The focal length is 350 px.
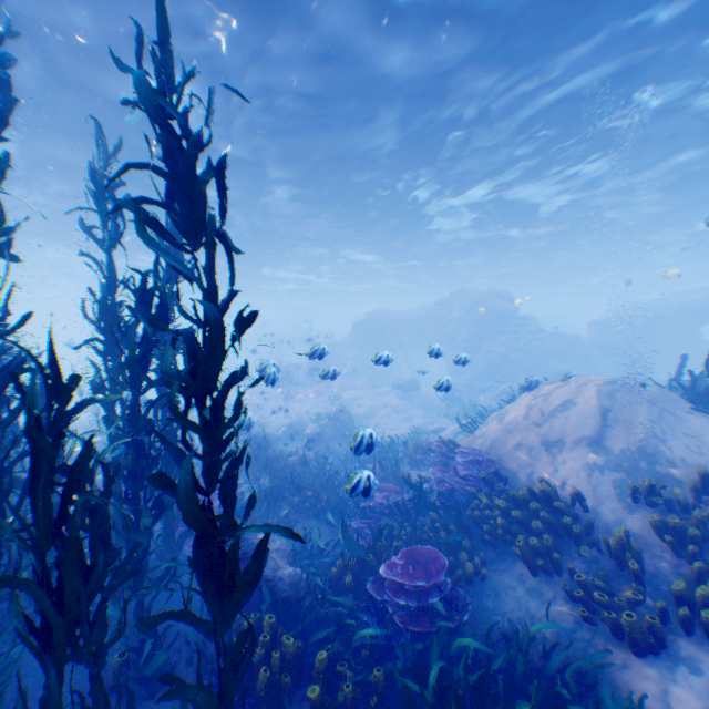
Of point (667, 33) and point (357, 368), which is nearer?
point (667, 33)

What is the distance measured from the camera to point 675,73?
10797mm

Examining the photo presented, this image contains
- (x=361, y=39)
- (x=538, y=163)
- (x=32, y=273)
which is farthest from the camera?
(x=32, y=273)

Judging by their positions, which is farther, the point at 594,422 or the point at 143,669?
the point at 594,422

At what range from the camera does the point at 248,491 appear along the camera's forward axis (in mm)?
11250

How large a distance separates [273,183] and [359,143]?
4907 millimetres

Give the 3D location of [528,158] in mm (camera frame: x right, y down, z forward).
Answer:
(7517, -8424, 15273)

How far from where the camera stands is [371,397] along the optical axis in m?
23.5

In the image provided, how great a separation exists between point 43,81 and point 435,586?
1623cm

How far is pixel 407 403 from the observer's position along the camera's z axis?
22438mm

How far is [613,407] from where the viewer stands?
790cm

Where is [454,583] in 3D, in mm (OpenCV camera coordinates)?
(1817, 4147, 6426)

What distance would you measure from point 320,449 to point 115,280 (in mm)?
12601

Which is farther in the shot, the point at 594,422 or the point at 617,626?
the point at 594,422

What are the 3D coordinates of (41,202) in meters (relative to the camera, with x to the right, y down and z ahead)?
(-15.57, -7.58, 17.64)

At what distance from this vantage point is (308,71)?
10.2 meters

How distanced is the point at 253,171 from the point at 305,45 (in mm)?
6826

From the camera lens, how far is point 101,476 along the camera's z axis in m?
10.7

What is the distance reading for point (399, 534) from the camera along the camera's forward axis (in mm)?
7855

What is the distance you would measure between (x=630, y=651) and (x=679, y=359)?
10113 millimetres

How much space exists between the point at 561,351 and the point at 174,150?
2855cm

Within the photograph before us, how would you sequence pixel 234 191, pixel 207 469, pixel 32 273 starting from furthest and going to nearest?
pixel 32 273
pixel 234 191
pixel 207 469

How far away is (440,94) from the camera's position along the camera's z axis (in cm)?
1133
